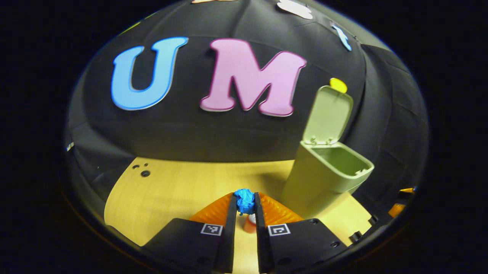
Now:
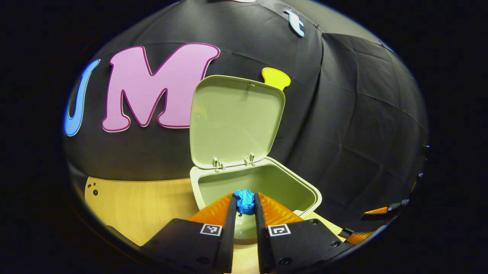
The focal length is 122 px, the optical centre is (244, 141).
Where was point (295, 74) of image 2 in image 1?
[349, 82]
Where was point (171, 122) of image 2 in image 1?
[270, 110]
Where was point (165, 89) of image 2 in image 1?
[270, 83]
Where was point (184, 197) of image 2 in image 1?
[259, 176]
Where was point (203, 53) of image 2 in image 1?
[295, 62]
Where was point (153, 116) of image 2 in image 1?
[256, 103]
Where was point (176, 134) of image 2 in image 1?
[269, 121]
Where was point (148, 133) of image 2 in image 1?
[247, 116]
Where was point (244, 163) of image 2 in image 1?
[326, 144]
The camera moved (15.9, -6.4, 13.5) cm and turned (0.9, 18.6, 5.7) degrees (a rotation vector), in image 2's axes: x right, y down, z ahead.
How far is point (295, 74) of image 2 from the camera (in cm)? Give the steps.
Match in image 1: (349, 82)
Lens distortion: too large to triangulate
Depth by eye ≈ 45.8 cm
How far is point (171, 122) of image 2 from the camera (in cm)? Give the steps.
Match in image 1: (270, 110)
Lens distortion: too large to triangulate
Depth by eye ≈ 31.8 cm
